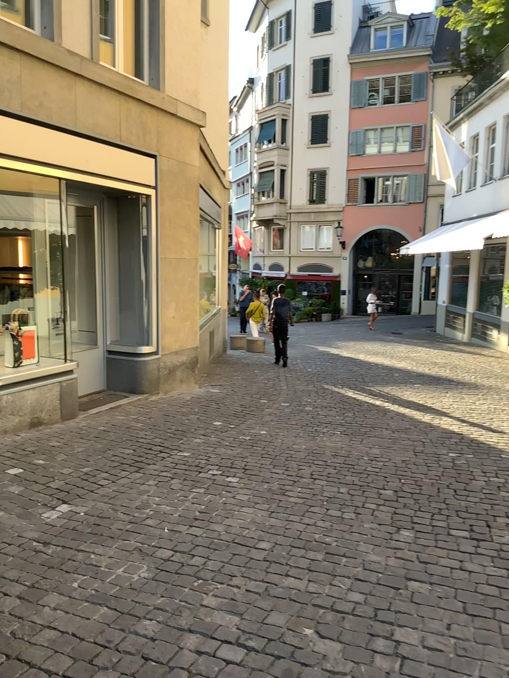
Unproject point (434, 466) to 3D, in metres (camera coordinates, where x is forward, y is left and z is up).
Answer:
(4.42, -1.42, -1.06)

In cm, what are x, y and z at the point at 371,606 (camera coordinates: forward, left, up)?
(243, -51, -119)

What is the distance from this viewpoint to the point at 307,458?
15.1 feet

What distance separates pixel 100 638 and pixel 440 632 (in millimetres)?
1341

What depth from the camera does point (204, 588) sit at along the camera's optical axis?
2559 mm

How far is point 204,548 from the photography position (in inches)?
116

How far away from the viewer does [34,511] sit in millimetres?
3393

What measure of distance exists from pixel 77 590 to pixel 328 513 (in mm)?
1561

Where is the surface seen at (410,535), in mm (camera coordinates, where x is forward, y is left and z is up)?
(3172, -888, -1148)

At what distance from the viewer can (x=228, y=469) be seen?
427 centimetres

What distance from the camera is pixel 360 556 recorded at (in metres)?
2.90

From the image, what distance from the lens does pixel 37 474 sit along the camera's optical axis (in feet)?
13.1

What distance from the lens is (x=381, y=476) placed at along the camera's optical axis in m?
4.16

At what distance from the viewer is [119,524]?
3.22m
